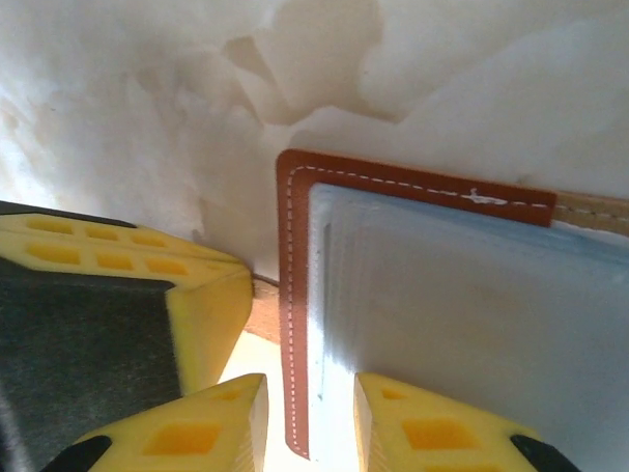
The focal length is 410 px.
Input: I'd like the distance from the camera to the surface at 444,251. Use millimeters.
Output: The surface at 444,251 sits about 80 millimeters away.
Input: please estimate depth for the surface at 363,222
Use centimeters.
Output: I'd say 8.8 centimeters.
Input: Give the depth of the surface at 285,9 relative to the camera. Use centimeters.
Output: 8.5 centimeters from the camera.
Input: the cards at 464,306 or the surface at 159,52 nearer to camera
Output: That's the cards at 464,306.
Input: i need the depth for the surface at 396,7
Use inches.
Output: It's 2.9 inches away.
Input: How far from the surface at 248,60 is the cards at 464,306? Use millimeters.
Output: That's roughly 72 millimeters.
